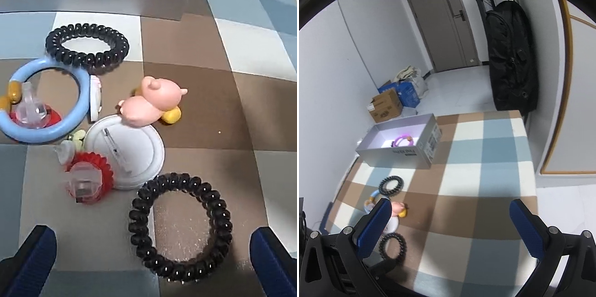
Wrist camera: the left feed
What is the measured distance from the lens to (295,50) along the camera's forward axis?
0.719ft

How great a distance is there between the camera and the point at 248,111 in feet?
0.570

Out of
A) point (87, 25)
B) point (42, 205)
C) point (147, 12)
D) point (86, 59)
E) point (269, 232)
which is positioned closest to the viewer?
point (269, 232)

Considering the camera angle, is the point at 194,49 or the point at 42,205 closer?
the point at 42,205

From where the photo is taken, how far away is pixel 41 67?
15.6 cm

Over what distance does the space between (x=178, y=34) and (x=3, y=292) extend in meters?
0.192

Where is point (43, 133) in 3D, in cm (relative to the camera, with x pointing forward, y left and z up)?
(13.0, 5.1, 0.7)

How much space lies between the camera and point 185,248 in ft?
0.418

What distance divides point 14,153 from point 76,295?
7.6 centimetres

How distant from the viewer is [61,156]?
0.430ft

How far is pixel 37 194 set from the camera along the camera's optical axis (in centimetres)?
12.6

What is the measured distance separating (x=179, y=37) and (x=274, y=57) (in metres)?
0.081

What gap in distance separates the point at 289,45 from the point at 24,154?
0.229 m

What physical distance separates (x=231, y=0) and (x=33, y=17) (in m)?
0.180

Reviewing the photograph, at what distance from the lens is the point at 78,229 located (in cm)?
12.2

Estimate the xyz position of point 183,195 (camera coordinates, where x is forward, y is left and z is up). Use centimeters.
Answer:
(14.0, -1.7, -2.4)

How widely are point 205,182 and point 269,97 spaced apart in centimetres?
9.0

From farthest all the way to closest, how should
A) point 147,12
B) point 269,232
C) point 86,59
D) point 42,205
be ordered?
point 147,12, point 86,59, point 42,205, point 269,232

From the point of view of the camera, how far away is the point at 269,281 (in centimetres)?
8.5

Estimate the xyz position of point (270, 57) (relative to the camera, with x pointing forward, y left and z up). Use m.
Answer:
(0.205, -0.098, 0.074)

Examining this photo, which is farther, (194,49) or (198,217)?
(194,49)

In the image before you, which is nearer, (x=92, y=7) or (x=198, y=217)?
(x=198, y=217)

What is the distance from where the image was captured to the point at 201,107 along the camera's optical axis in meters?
0.167
